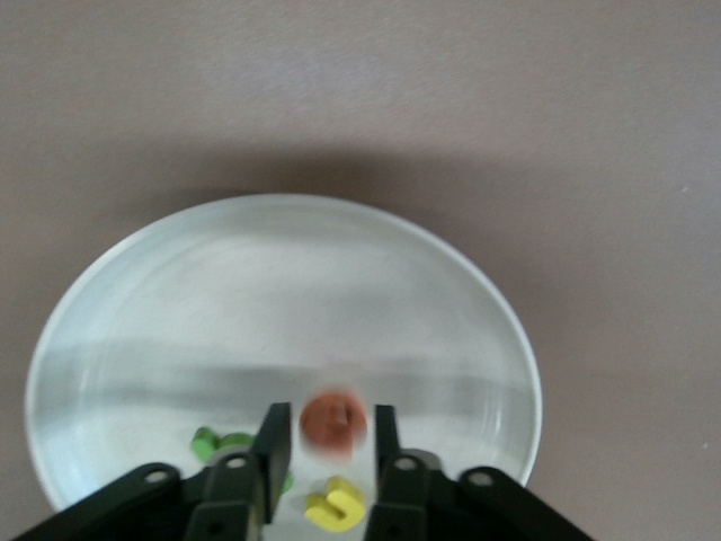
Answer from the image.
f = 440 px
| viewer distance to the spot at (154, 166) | 162 millimetres |
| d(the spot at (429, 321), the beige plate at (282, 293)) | 61 millimetres |
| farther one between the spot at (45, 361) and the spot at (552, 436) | the spot at (552, 436) |
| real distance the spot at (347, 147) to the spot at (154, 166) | 72 millimetres |
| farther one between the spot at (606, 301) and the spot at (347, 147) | the spot at (606, 301) |
